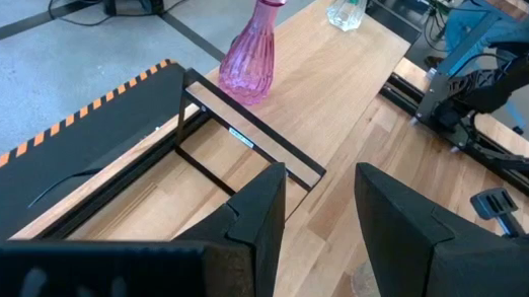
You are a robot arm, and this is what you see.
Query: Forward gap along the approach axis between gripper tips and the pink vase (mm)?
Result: about 293 millimeters
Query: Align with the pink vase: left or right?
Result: left
